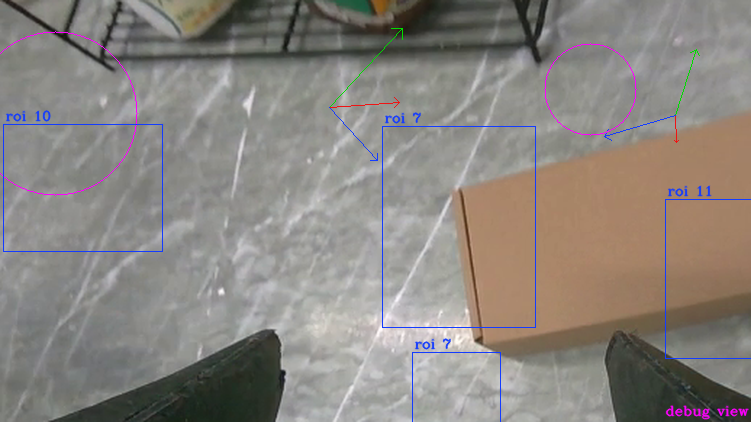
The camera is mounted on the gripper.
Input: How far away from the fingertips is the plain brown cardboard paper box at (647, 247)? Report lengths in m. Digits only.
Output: 0.166
